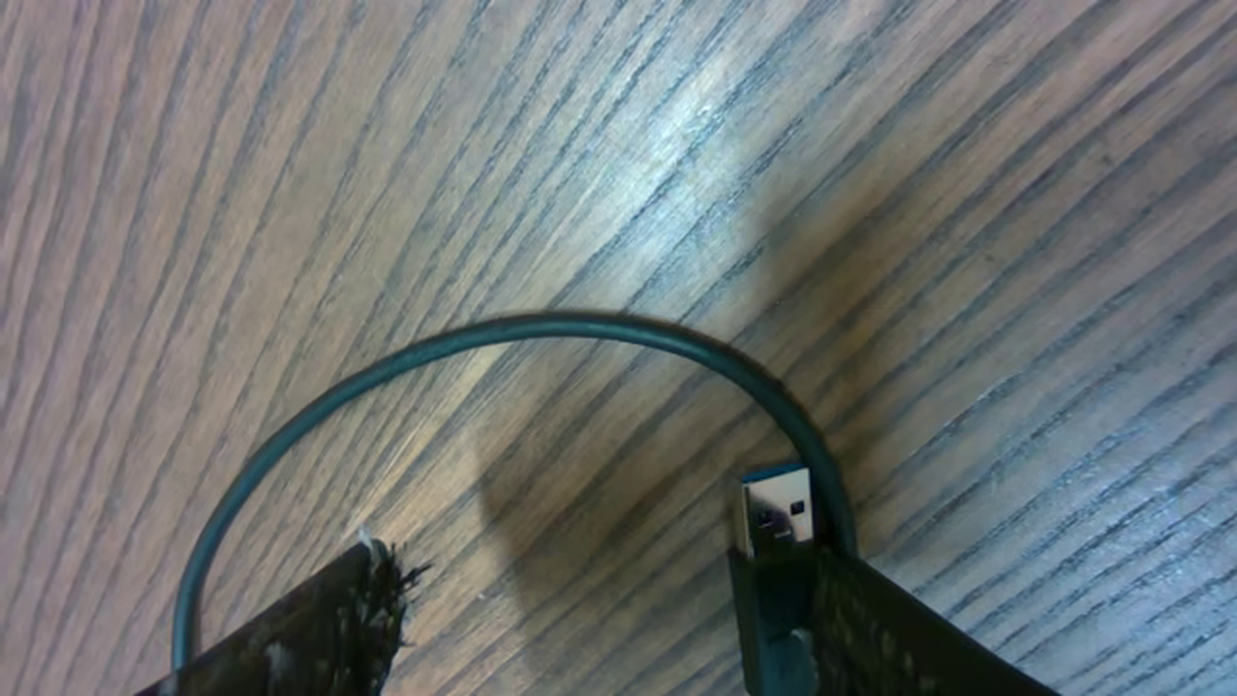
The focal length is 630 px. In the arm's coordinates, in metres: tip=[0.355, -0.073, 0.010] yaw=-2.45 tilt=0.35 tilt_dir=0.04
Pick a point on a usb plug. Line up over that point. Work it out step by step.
Usb plug: at (785, 507)
Going straight down, the gripper lands at: (642, 515)
Error right in the picture ≈ 0.026 m
Error up in the picture ≈ 0.007 m
Picture right, in the arm's axes = (cos(yaw), sin(yaw)) = (cos(-2.45), sin(-2.45)) = (-0.770, -0.638)
Picture up, in the arm's axes = (-sin(yaw), cos(yaw)) = (0.638, -0.770)
Move = error right * picture right + error up * picture up = 0.026 * (-0.770, -0.638) + 0.007 * (0.638, -0.770) = (-0.016, -0.022) m
Goal = tip + move = (0.355, -0.073) + (-0.016, -0.022) = (0.339, -0.095) m
Length of the move = sqrt((-0.016)^2 + (-0.022)^2) = 0.027 m
Lined up to begin with (within 0.02 m)? 0.027 >= 0.02, so no
